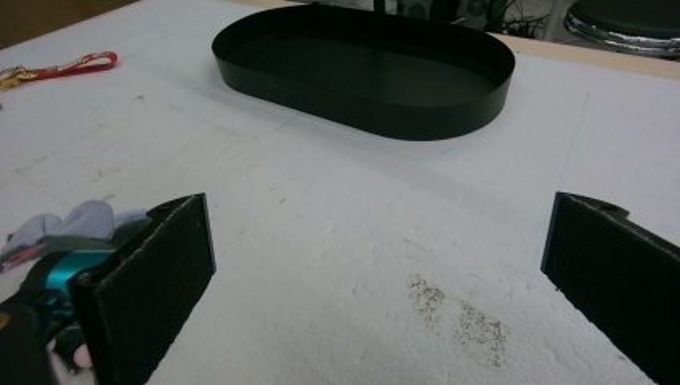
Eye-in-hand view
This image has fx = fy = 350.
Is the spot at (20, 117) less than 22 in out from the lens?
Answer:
yes
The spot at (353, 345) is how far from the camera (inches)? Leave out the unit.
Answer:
6.3
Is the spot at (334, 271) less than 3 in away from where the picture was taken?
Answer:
no
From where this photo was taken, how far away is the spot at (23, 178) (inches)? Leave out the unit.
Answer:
10.6
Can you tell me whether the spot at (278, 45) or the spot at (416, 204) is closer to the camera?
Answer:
spot at (416, 204)
